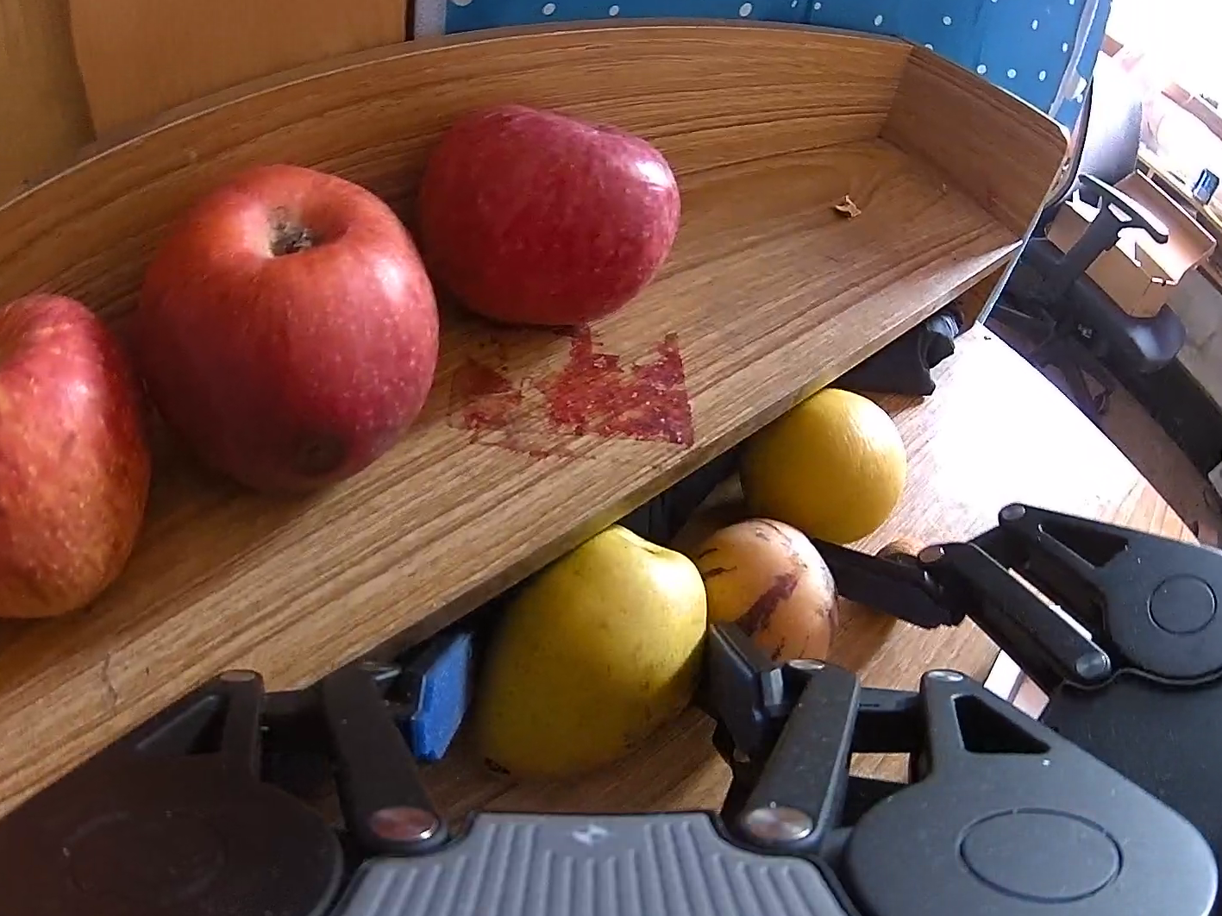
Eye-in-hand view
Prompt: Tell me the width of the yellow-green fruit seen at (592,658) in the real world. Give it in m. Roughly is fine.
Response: 0.04 metres

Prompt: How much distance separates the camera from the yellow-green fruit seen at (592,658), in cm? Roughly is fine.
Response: 13 centimetres

